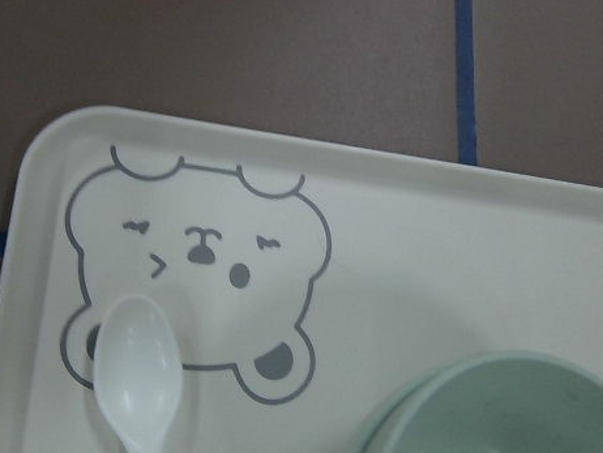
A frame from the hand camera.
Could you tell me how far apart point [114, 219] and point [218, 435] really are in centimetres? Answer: 9.7
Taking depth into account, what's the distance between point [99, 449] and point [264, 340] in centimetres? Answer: 7.6
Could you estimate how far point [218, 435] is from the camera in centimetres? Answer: 23.8
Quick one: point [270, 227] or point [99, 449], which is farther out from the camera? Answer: point [270, 227]
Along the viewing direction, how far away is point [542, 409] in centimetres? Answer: 24.1
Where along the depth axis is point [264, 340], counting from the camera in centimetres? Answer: 25.3
